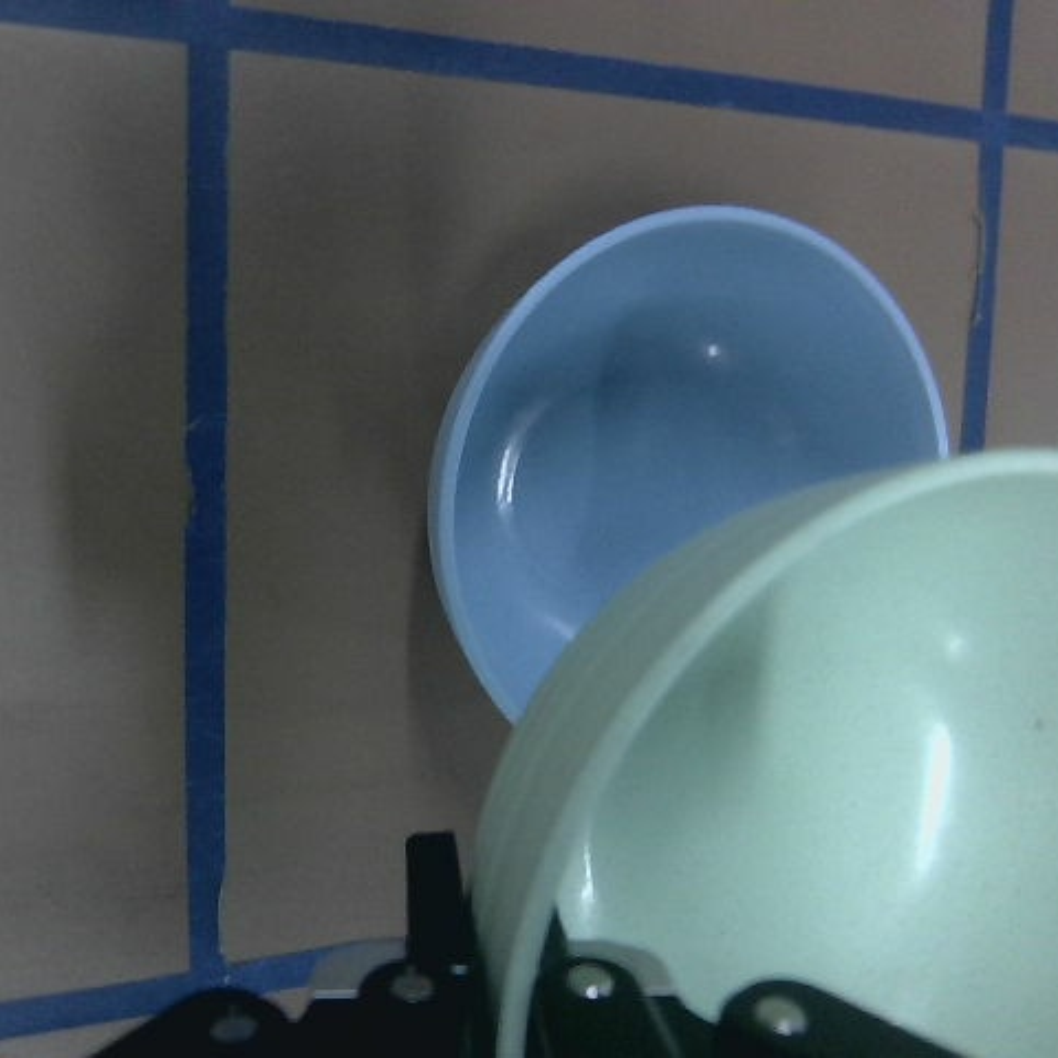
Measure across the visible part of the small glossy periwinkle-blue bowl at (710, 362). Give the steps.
Physical size ≈ 12.3 cm
Edges: (432, 554), (875, 283)
Size in the image = √((875 − 432)² + (554 − 283)²) = 519 px
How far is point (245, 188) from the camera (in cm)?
25.0
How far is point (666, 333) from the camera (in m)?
0.263
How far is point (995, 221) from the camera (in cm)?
31.9
